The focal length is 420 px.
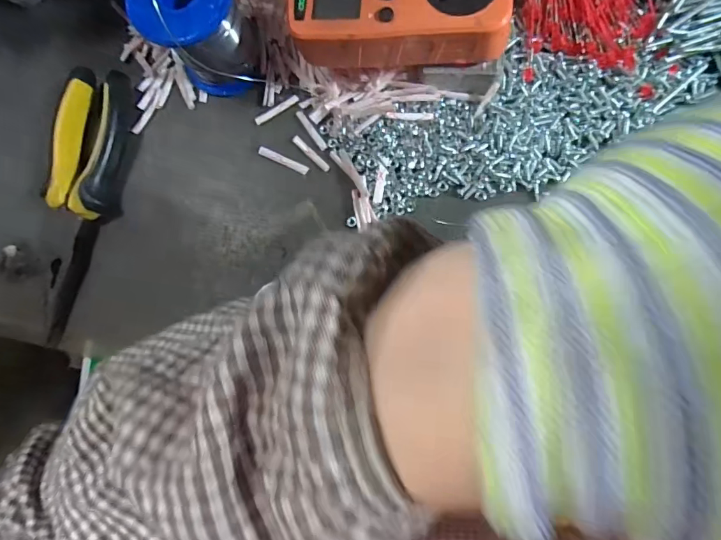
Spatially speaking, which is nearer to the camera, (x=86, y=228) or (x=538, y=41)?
(x=538, y=41)

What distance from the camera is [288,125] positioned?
11.42 inches

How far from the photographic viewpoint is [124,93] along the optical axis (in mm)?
295

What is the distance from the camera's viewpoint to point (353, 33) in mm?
224

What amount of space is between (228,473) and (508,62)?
27.3 cm

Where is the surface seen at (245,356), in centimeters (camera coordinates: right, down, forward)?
(-2.4, 1.8, 9.1)

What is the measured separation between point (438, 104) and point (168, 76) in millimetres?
195

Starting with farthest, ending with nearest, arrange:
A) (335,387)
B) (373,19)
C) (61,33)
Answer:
(61,33) → (373,19) → (335,387)

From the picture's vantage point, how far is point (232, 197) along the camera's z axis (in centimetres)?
28.9

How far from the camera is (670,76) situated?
249 millimetres

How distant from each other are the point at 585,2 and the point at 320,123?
183mm

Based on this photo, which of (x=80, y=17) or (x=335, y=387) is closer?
(x=335, y=387)

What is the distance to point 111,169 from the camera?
0.960ft

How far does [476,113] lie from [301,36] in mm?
116

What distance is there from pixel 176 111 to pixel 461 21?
0.674 ft

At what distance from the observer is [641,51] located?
245 millimetres

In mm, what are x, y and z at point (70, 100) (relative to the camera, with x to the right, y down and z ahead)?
(-195, -116, 290)

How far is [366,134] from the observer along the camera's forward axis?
272 mm

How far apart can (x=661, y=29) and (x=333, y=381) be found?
30.2cm

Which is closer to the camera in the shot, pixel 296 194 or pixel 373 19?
pixel 373 19

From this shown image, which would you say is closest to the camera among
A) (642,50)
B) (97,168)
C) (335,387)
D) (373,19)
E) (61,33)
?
(335,387)

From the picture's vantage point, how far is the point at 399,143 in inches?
10.58

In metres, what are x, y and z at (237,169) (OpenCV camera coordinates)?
(-0.083, -0.069, 0.289)
